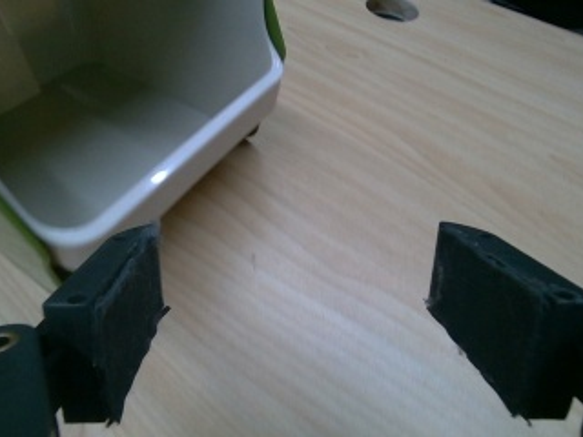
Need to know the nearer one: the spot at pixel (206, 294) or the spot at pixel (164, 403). Checking the spot at pixel (206, 294) against the spot at pixel (164, 403), the one with less depth is the spot at pixel (164, 403).
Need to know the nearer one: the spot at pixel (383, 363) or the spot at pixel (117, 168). Checking the spot at pixel (383, 363) against the spot at pixel (117, 168), the one with less depth is the spot at pixel (383, 363).
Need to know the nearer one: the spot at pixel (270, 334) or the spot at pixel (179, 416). Checking the spot at pixel (270, 334) against the spot at pixel (179, 416), the one with less depth is the spot at pixel (179, 416).
